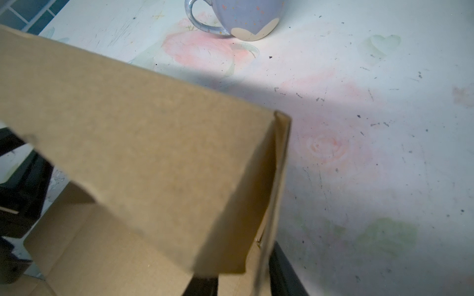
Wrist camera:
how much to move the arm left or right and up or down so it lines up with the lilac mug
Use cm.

1.3 centimeters to the right; 13.7 centimeters up

